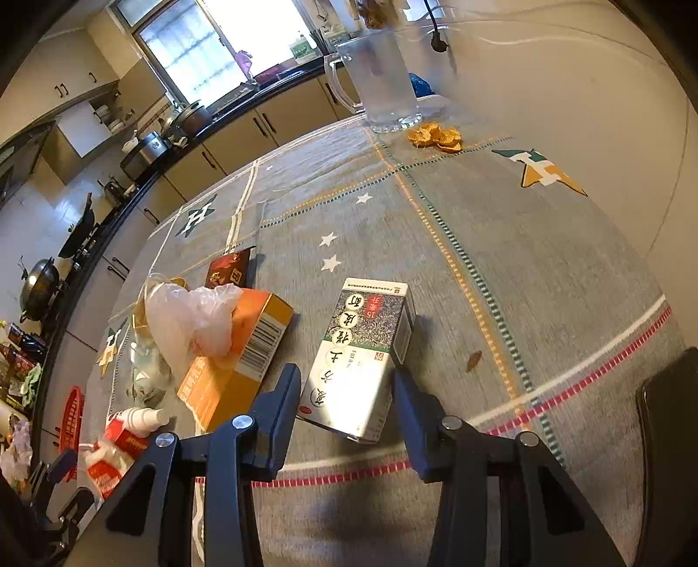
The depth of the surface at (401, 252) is 7.3 in.
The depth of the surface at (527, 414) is 3.9 in.
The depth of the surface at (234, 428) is 2.9 in.
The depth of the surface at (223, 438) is 2.6 in.
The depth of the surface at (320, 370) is 4.7 in.
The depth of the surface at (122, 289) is 16.0 in.
